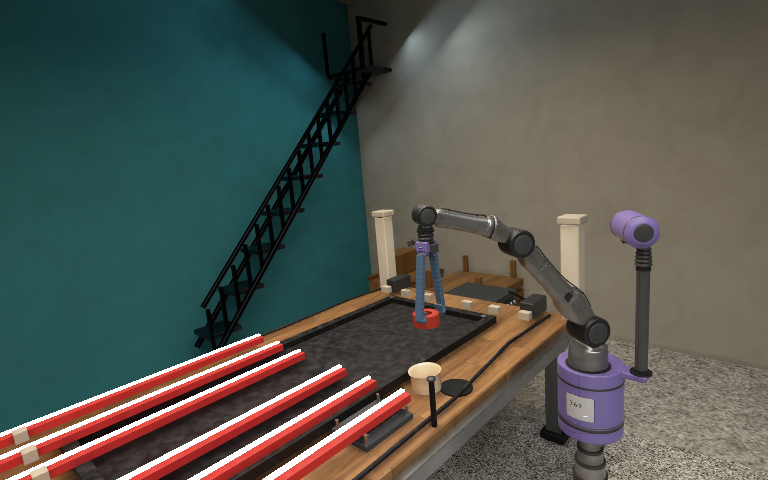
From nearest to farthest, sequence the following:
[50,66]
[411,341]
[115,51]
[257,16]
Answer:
1. [411,341]
2. [50,66]
3. [115,51]
4. [257,16]

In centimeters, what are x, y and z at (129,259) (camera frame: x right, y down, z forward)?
(-255.3, 19.6, 445.2)

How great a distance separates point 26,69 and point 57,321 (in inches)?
87.06

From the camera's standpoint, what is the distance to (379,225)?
4.03m

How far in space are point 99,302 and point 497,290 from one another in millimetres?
3824

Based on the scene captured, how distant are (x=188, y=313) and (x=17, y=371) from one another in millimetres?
1509

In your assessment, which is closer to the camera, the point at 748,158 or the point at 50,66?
the point at 748,158

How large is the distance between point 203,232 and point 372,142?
272.6 cm

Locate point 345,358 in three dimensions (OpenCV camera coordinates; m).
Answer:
(-0.228, 0.703, 2.633)

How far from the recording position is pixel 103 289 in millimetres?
4301

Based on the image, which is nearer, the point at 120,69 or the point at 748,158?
the point at 748,158

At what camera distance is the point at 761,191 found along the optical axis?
3632 mm

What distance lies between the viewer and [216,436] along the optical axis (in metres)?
1.84

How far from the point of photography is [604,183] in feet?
14.54

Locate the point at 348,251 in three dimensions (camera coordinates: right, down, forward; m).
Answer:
(-0.530, 0.172, 6.624)

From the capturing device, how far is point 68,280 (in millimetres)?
4089

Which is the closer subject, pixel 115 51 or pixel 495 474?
pixel 495 474

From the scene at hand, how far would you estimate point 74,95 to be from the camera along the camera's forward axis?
4033 mm

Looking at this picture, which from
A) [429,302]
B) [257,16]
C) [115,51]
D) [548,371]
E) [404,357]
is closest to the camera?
[404,357]

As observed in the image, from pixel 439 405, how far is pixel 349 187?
4783 mm

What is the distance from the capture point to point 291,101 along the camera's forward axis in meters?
5.73

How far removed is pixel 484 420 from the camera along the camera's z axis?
2.13m

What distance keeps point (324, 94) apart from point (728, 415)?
5495 mm
